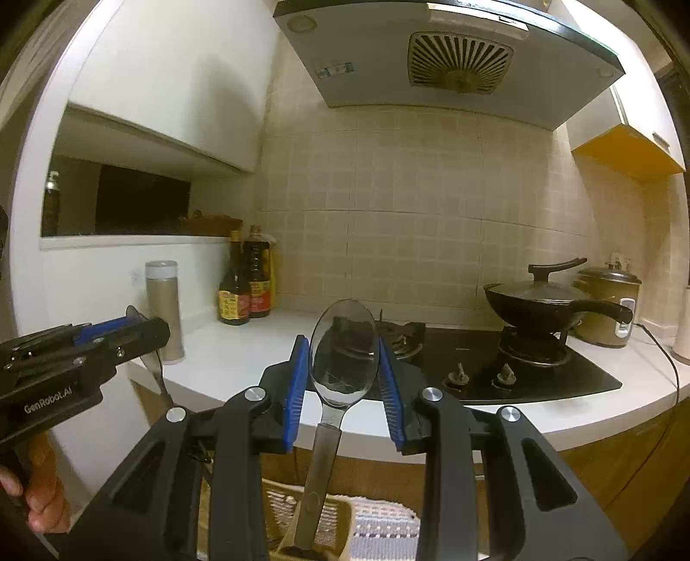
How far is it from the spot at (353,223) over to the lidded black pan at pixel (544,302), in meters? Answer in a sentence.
I get 0.626 meters.
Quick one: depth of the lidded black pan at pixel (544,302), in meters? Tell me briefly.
About 0.428 meters.
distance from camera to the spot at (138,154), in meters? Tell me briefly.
Roughly 0.526 meters.
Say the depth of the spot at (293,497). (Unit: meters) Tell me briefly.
Around 0.178 meters.
